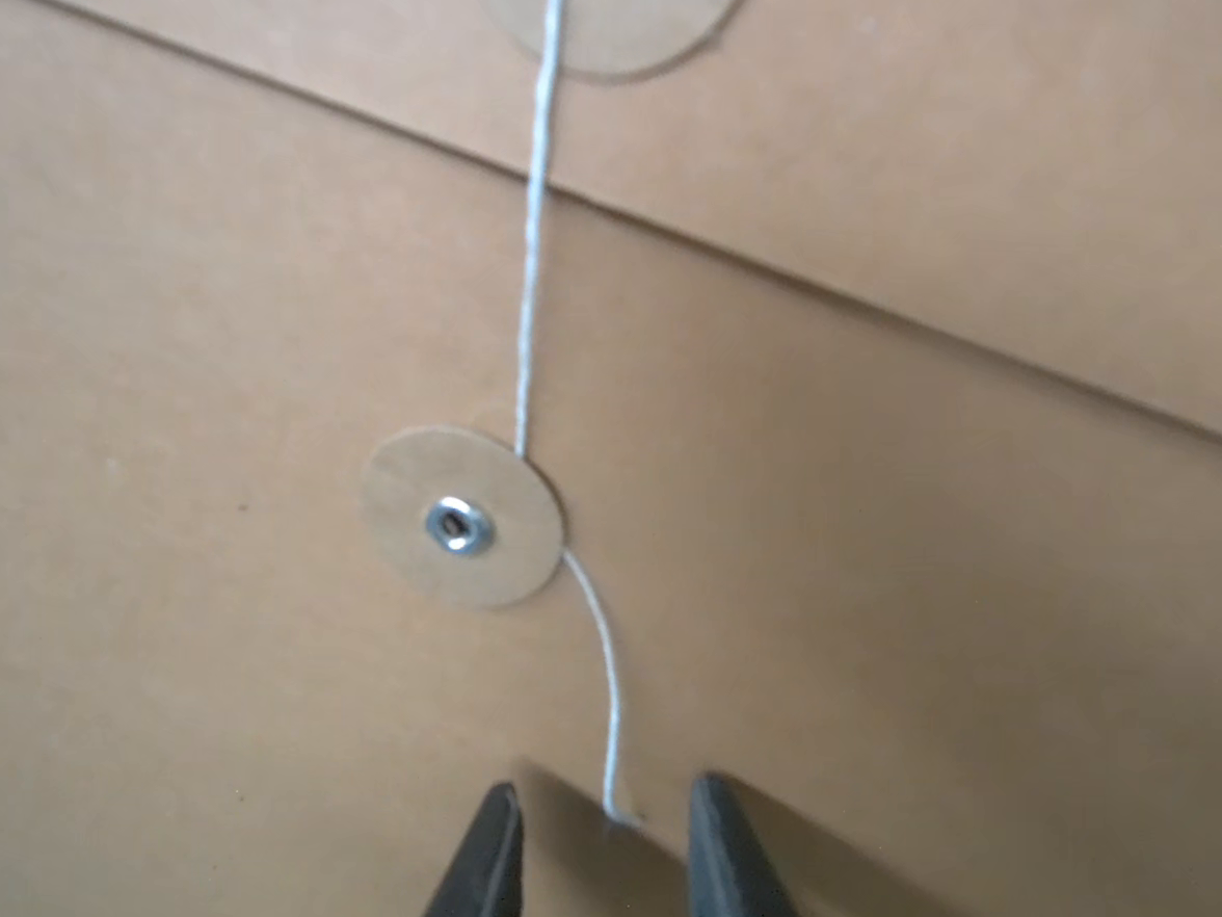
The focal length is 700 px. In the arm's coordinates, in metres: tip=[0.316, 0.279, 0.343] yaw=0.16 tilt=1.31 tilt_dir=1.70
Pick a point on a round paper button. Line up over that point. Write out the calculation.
Round paper button: at (460, 532)
Going straight down, the gripper lands at: (607, 820)
Gap right in the image ≈ -0.022 m
Gap up in the image ≈ 0.016 m
Image right, in the arm's axes = (cos(yaw), sin(yaw)) = (cos(0.16), sin(0.16)) = (0.987, 0.159)
Image up, in the arm's axes = (-sin(yaw), cos(yaw)) = (-0.159, 0.987)
Move = gap right * image right + gap up * image up = -0.022 * (0.987, 0.159) + 0.016 * (-0.159, 0.987) = (-0.024, 0.012) m
Target = tip + move = (0.316, 0.279) + (-0.024, 0.012) = (0.292, 0.291) m
Distance to move = sqrt((-0.024)^2 + 0.012^2) = 0.027 m
Lined up to begin with (within 0.02 m)? 0.027 >= 0.02, so no
